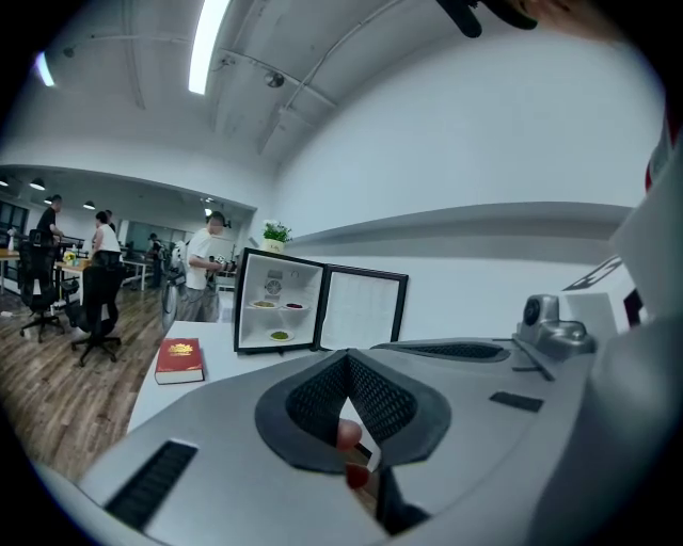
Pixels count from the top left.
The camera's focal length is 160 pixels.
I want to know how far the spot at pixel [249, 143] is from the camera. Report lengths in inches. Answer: Maybe 86.2 in.
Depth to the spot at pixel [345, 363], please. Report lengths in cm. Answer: It's 9.8 cm away.
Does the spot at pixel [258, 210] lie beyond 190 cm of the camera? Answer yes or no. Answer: Yes.
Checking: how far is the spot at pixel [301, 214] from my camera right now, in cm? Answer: I'd estimate 145.6 cm.
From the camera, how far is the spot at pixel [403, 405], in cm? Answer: Maybe 5.7 cm.
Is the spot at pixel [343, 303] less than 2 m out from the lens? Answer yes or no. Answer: Yes.
